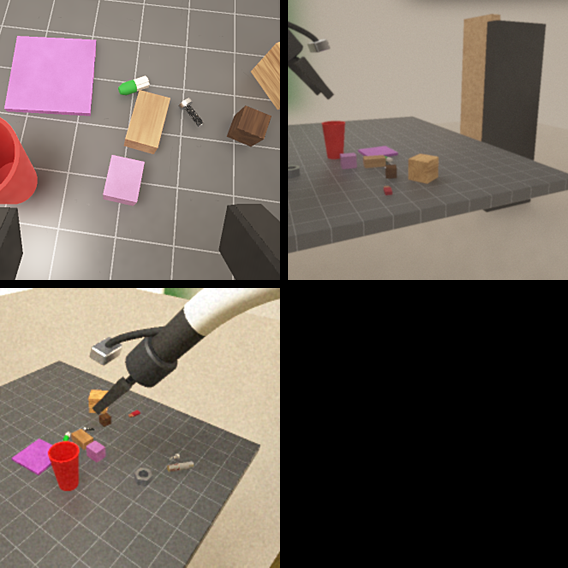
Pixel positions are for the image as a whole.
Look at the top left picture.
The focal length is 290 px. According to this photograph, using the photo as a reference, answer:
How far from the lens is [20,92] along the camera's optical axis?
1.017 feet

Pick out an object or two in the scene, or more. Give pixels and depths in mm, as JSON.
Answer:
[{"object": "plug", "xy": [133, 86], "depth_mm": 322}, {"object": "bolt", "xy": [191, 111], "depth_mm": 324}, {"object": "block", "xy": [123, 180], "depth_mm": 268}, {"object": "tile", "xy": [51, 76], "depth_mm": 320}, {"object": "cube", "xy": [249, 126], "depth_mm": 307}]

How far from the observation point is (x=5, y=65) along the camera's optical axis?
32.7 cm

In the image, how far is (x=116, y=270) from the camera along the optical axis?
27.4cm

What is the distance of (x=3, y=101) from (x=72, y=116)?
0.080 m

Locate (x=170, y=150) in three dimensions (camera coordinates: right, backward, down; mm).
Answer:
(31, -318, 11)

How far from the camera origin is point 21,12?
0.352 metres

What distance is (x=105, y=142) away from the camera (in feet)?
1.024

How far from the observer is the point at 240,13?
386 millimetres

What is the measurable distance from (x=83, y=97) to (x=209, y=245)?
0.650 feet

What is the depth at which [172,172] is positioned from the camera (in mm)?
311

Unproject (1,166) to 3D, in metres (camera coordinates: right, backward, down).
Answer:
(-0.142, -0.285, 0.027)

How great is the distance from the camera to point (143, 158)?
0.312 meters
